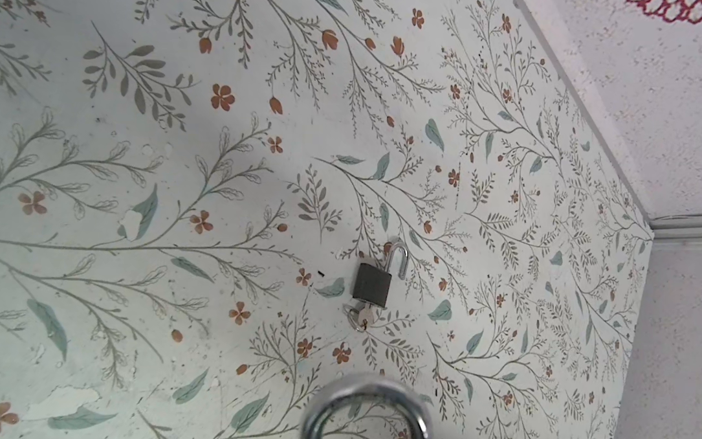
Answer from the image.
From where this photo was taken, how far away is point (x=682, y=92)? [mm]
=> 576 mm.
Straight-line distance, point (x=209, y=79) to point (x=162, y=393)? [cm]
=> They're about 19.0 cm apart.
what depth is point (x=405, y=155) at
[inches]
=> 15.8 in or so.
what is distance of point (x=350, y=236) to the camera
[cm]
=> 35.7 cm.
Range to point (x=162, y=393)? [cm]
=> That's 26.5 cm.
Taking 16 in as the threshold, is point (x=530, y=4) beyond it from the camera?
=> Yes
